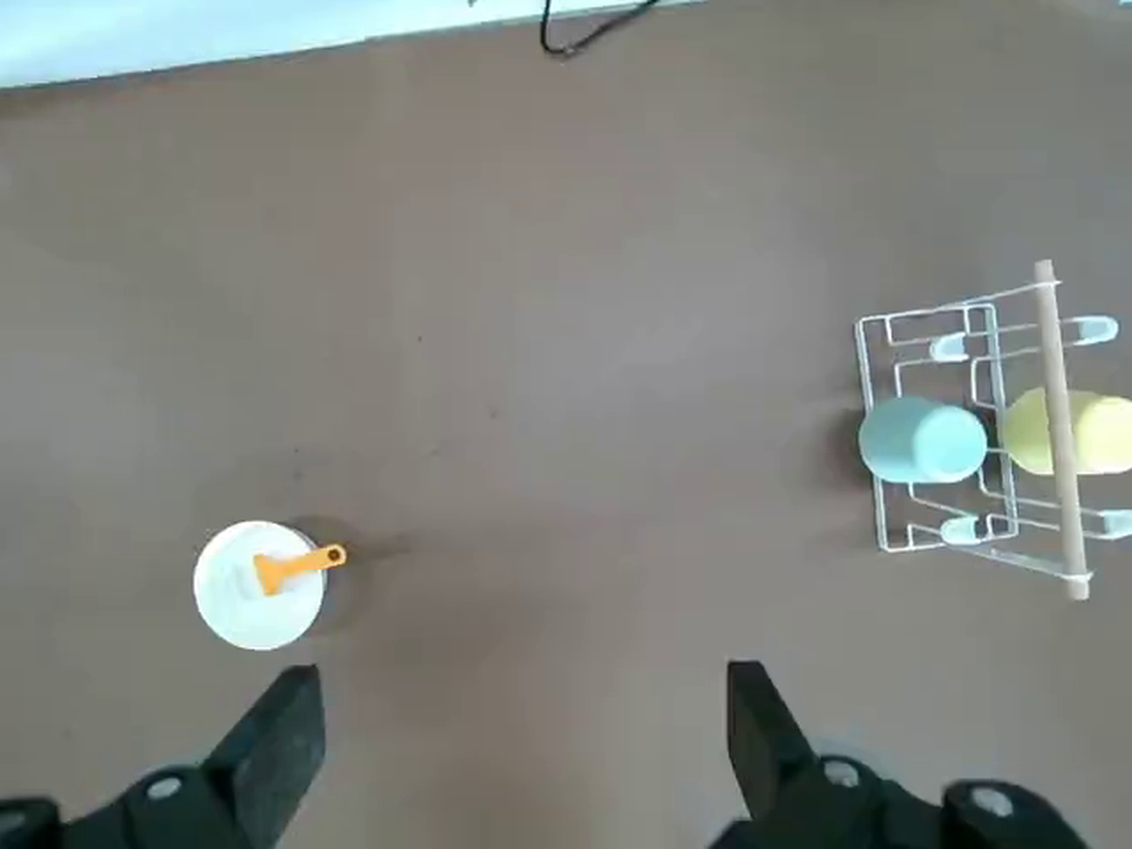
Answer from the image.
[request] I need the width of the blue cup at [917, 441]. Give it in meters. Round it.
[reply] 0.07 m
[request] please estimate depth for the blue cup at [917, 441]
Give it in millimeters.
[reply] 525 mm
